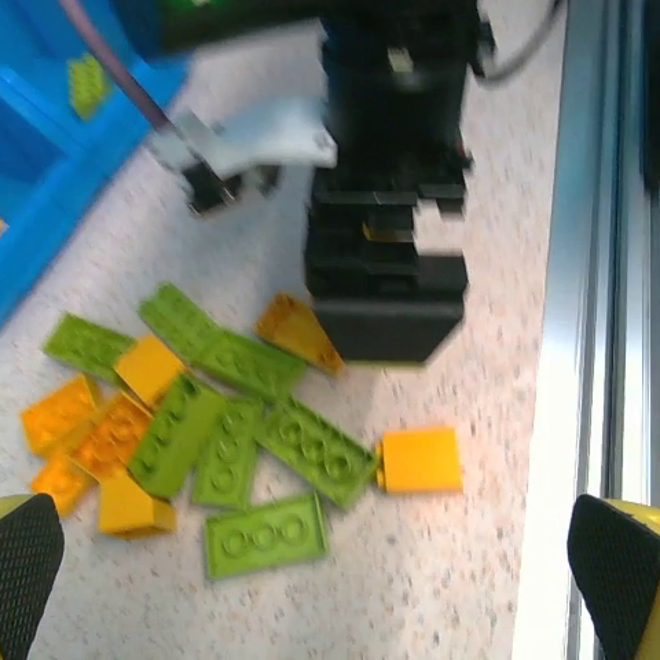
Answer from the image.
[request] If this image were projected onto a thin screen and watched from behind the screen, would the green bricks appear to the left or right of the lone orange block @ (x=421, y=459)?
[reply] right
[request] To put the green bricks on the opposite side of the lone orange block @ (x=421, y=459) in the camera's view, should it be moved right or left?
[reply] right
